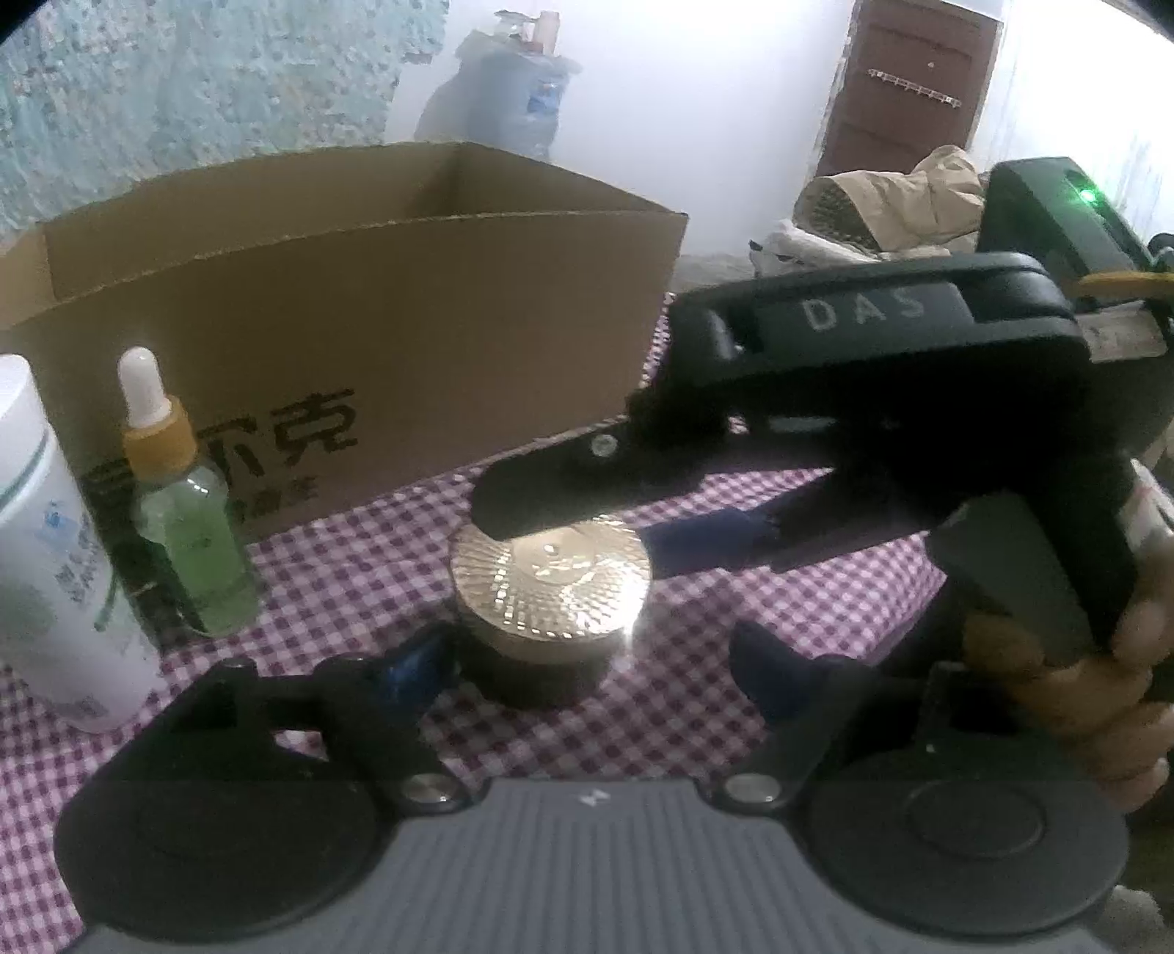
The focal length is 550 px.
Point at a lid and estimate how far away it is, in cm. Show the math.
Pixel: (552, 594)
Edges: (460, 596), (649, 585)
Apparent size = sqrt((649 - 460)**2 + (596 - 585)**2) = 189 px
Real size ~ 4.8 cm
Distance = focal length * real size / apparent size = 550 * 4.8 / 189 = 14.0 cm
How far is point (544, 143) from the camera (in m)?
1.286
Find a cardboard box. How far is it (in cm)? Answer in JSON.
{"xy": [356, 323], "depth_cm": 15.9}
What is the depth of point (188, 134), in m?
0.795
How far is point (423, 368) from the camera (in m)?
0.189
